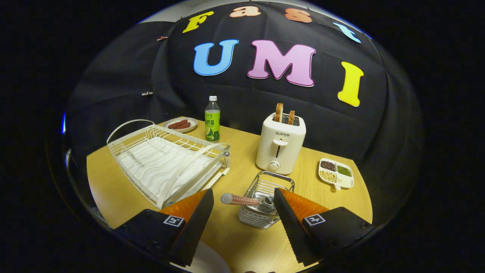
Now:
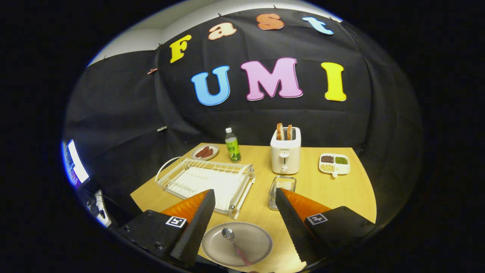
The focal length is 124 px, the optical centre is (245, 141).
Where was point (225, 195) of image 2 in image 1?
[177, 183]
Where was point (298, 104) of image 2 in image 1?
[305, 95]
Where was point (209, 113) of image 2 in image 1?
[200, 84]
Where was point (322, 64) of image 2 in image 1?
[342, 63]
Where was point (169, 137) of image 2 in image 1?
[152, 104]
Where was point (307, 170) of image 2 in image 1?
[302, 174]
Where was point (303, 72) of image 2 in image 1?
[319, 64]
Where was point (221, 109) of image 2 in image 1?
[215, 82]
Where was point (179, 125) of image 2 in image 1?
[166, 93]
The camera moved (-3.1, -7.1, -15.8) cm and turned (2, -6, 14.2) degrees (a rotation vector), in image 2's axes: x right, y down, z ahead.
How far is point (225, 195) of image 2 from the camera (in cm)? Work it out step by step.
Match in image 1: (177, 183)
Lens distortion: too large to triangulate
Depth ≈ 42.9 cm
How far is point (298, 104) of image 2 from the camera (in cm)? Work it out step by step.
Match in image 1: (305, 95)
Lens distortion: too large to triangulate
Depth ≈ 67.6 cm
